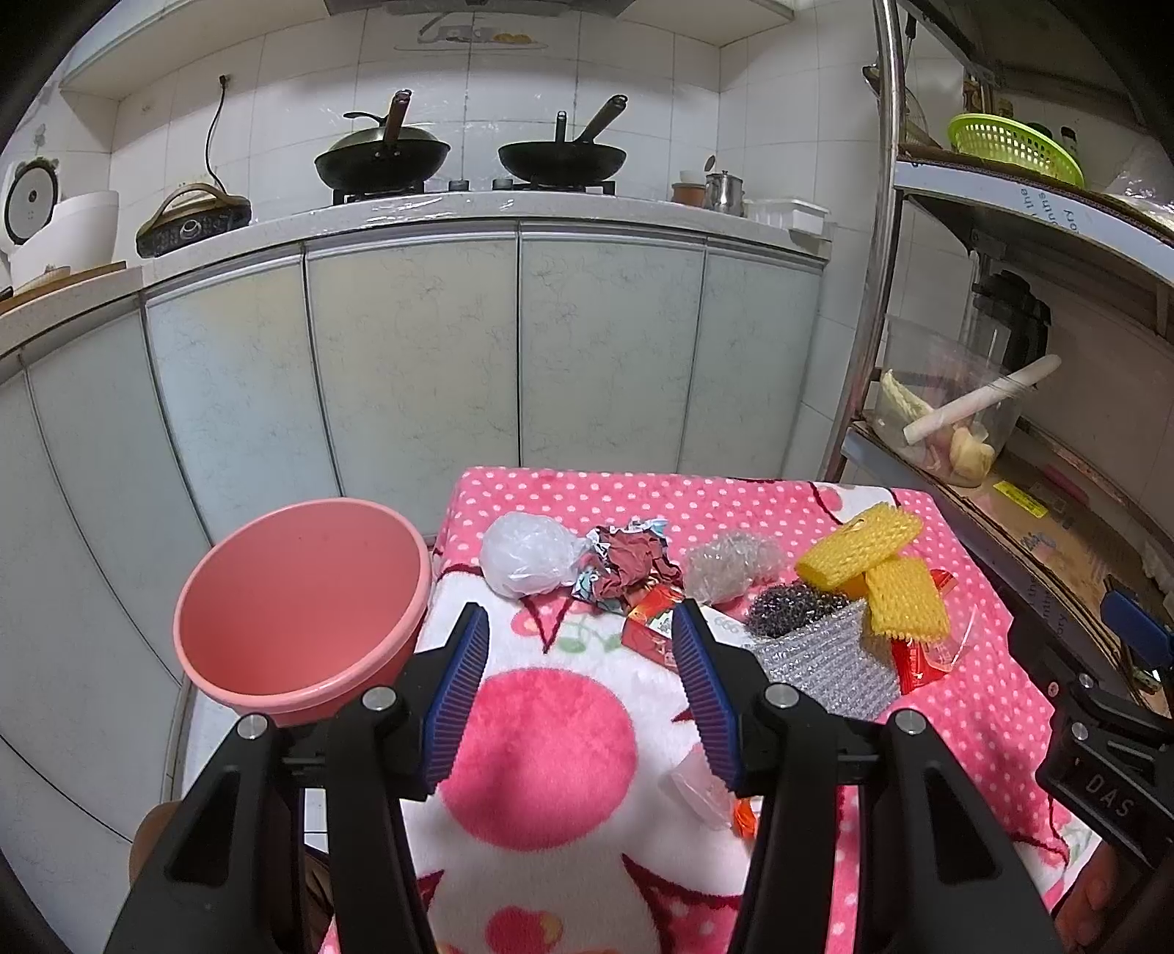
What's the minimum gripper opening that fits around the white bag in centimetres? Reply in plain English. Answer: That'd be about 6.9 cm.
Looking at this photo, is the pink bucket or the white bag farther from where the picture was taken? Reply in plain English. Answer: Probably the pink bucket.
